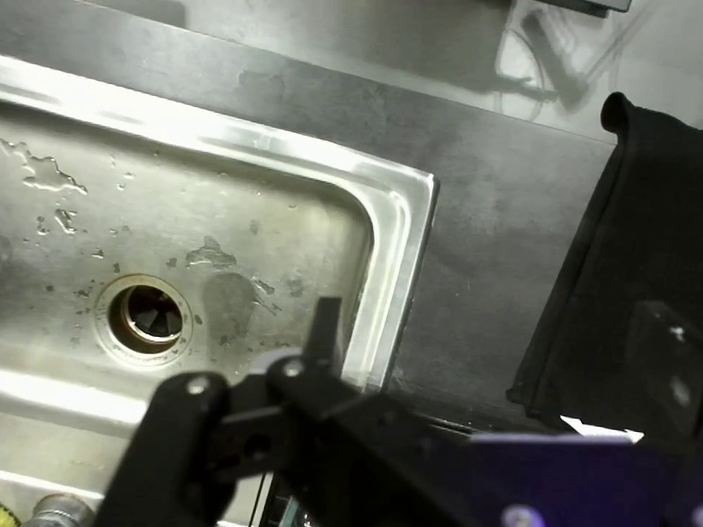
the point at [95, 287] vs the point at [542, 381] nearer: The point at [542, 381]
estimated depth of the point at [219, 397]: 10.6 cm
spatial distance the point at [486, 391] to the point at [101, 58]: 44.0 cm
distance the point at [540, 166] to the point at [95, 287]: 51.0 cm
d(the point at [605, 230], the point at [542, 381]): 15.1 cm
